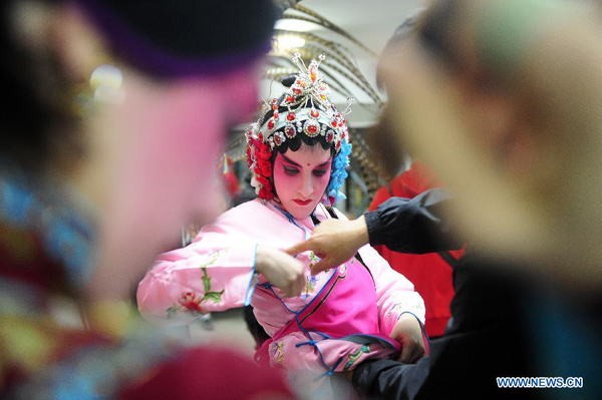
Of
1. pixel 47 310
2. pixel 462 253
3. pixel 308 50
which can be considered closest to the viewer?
pixel 47 310

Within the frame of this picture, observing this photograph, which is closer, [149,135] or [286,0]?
[149,135]

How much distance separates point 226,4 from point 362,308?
571 millimetres

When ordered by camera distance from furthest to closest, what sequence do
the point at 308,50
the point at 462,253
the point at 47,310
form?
the point at 308,50 > the point at 462,253 > the point at 47,310

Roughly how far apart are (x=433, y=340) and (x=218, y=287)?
13.3 inches

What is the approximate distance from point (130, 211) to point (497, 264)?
19.1 inches

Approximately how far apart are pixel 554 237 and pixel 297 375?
0.44m

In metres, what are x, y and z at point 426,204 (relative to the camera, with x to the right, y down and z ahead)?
(0.18, 0.01, 0.82)

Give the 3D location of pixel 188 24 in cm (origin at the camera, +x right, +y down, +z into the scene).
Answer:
(-14, -21, 68)

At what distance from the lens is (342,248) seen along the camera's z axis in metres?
0.86

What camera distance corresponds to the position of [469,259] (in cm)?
78

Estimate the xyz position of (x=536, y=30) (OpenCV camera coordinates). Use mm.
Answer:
(307, -221, 732)

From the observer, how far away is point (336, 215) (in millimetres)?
1040

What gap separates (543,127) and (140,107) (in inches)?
20.4

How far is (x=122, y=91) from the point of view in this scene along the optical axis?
677 millimetres

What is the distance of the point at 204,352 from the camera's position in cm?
75

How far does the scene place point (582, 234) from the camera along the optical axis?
2.47 feet

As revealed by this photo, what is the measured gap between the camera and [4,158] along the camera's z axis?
0.64 meters

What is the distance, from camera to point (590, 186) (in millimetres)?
743

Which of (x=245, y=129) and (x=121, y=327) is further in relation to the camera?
(x=245, y=129)

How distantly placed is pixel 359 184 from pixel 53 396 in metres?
0.61

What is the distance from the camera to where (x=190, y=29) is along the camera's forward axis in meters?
0.69

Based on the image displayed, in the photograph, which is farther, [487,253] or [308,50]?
[308,50]
